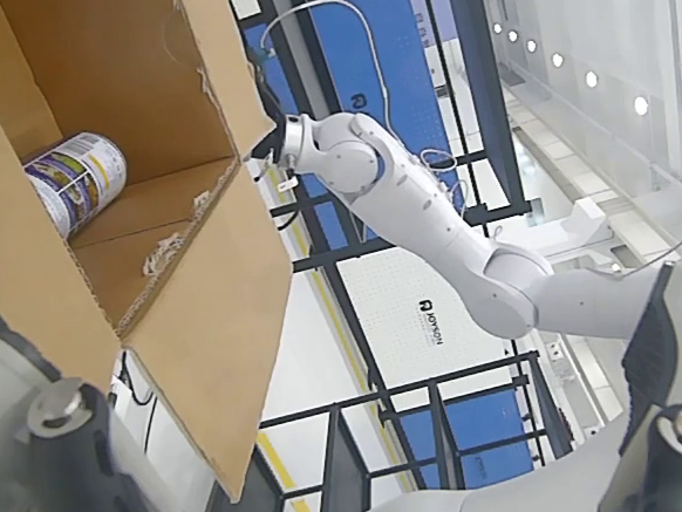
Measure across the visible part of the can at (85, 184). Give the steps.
Real span ≈ 6.1 cm
Endpoints: (61, 141), (101, 211)
Span in the image = √((101 - 61)² + (211 - 141)²) = 81 px
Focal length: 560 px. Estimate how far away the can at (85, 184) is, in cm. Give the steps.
Depth = focal length · real span / span in the image = 560 · 6.1 / 81 = 42.2 cm
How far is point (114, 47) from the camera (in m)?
0.49
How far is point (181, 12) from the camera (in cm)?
47.8
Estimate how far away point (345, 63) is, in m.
3.05
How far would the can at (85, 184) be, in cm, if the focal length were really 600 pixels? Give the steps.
Depth = focal length · real span / span in the image = 600 · 6.1 / 81 = 45.2 cm
